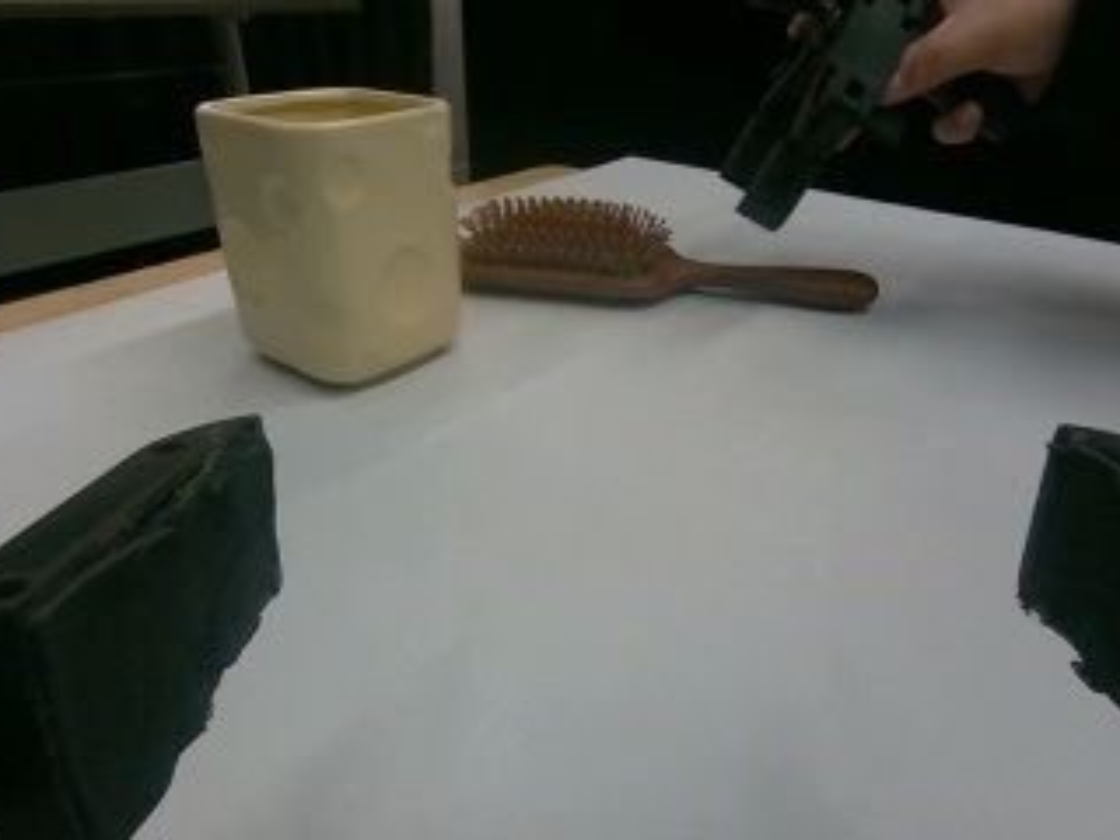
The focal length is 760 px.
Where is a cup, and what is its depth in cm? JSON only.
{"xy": [327, 159], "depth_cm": 27.5}
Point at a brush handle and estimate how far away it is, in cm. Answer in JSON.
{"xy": [817, 288], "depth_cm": 41.3}
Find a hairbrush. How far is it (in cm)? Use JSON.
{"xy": [554, 246], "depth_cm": 40.1}
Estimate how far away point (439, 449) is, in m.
0.29
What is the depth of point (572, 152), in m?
1.46
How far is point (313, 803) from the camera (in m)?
0.17
